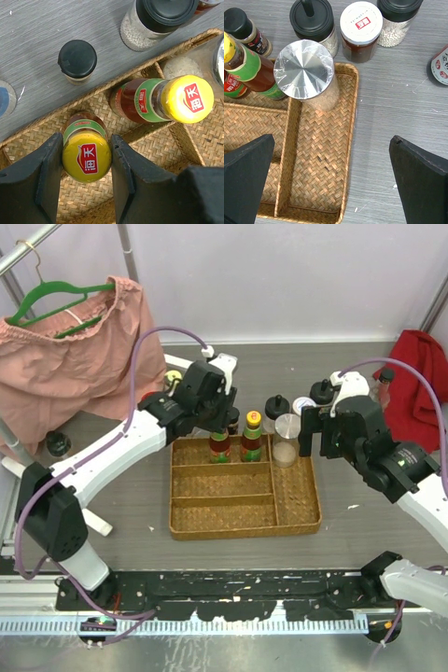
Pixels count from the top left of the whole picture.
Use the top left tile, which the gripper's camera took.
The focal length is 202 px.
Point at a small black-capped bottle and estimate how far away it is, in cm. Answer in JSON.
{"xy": [77, 58], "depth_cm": 21.2}
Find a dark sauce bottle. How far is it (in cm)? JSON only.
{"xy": [86, 140], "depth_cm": 12.7}
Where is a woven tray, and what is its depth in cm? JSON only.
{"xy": [31, 140], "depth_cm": 31.8}
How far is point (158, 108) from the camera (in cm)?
15.4
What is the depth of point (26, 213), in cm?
6.4
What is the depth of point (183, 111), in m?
0.13
